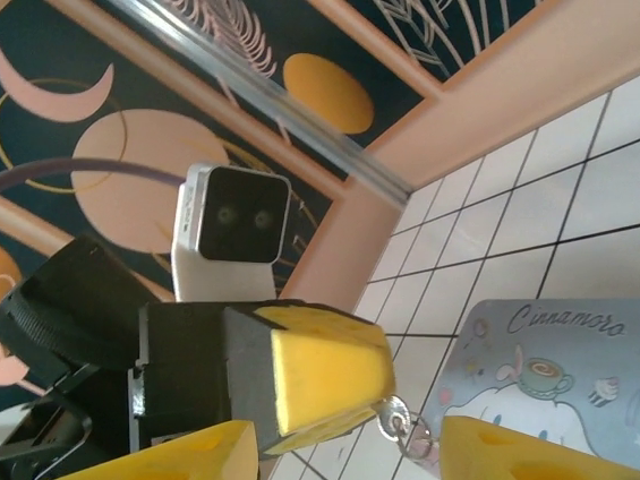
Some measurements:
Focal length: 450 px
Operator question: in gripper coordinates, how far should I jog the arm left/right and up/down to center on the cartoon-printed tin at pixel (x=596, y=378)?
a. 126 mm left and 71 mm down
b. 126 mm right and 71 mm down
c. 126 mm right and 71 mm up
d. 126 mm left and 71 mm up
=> b
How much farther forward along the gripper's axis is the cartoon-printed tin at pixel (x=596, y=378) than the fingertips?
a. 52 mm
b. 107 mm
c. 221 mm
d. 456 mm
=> b
